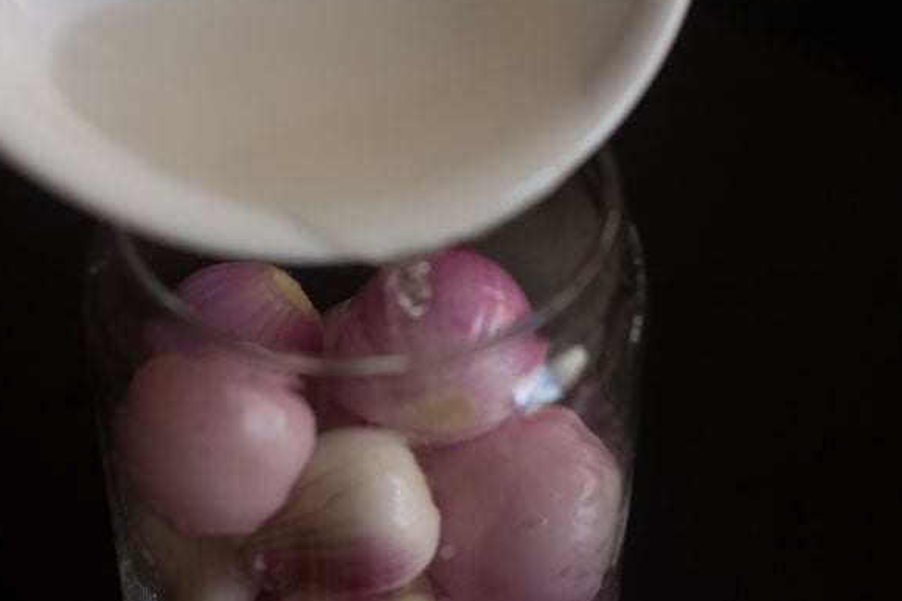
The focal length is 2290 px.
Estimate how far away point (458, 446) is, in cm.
34.1
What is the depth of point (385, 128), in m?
0.312
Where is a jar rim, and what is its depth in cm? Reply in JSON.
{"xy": [401, 362], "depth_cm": 32.5}
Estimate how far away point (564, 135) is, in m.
0.300
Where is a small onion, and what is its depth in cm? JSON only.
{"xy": [432, 333], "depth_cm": 33.8}
